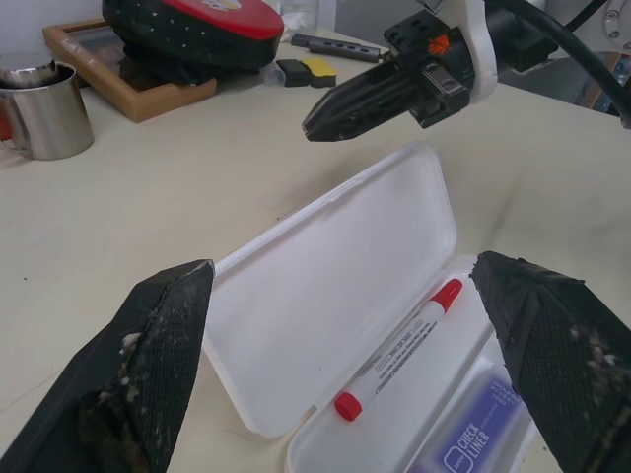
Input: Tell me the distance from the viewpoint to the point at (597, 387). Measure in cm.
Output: 6.1
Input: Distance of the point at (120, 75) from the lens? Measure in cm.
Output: 46.4
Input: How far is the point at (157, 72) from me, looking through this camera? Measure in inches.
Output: 18.1
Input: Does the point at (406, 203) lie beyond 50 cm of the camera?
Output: no
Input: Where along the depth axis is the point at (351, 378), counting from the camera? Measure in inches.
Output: 8.5
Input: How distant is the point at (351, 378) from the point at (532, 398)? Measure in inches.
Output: 5.9
